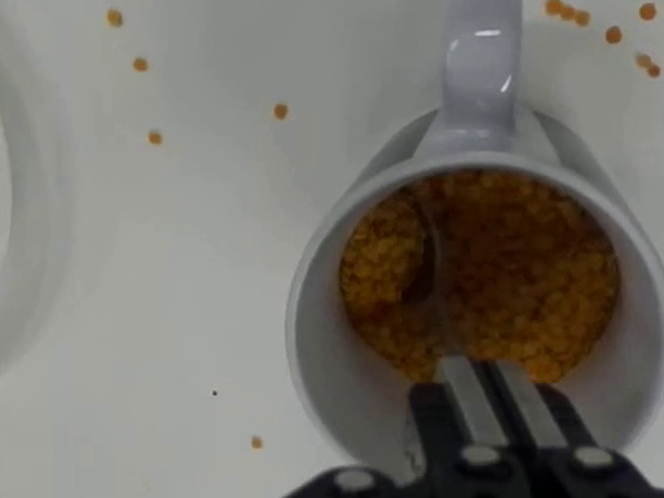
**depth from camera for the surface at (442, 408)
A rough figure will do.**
16 cm

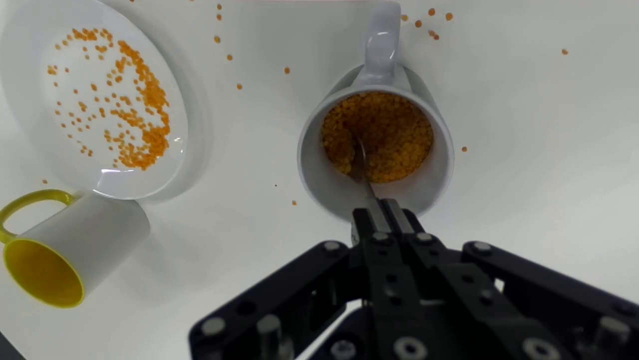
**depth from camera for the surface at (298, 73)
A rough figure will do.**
29 cm

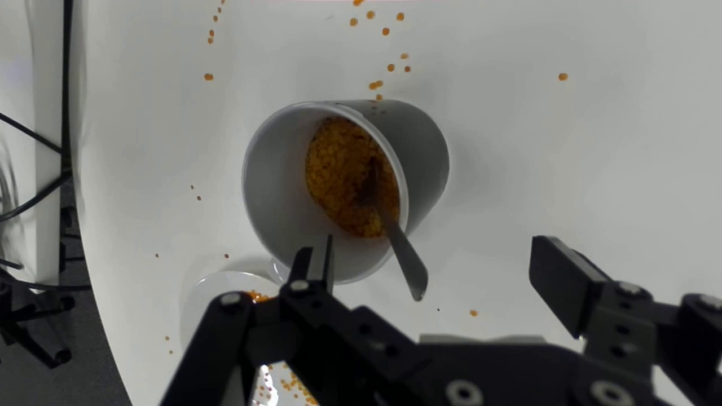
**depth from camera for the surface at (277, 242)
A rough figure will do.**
20 cm

